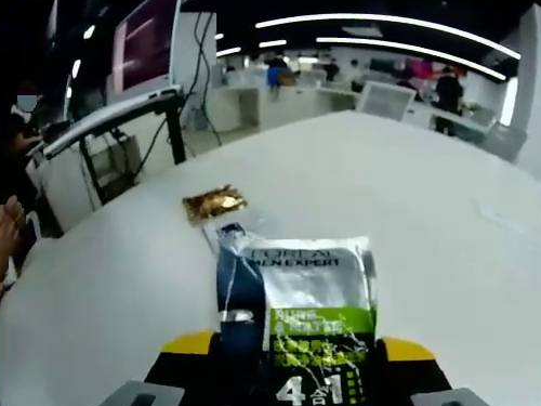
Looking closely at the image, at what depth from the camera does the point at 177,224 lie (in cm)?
22.1

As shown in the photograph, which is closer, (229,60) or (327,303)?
(327,303)

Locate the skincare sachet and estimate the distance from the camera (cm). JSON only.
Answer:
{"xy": [297, 331], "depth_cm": 10.6}

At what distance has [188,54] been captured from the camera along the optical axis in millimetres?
2841

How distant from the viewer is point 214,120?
3.24 meters

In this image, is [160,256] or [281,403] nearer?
[281,403]

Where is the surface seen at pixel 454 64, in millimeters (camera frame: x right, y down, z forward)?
(2865, -2480, 2343)

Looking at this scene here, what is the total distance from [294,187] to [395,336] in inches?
7.66

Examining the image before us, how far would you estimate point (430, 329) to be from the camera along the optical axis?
103 mm

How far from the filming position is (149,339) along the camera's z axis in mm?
115

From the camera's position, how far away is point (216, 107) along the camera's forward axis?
10.325 feet

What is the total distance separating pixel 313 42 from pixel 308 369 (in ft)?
14.76

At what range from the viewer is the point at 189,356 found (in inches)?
3.00

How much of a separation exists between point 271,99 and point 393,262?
2.69 metres

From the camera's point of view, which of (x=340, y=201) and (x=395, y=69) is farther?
(x=395, y=69)

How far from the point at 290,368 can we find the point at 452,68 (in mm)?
4377

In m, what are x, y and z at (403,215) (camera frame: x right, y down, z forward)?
(0.137, 0.011, 0.211)

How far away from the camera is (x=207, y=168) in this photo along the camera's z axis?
1.121 feet
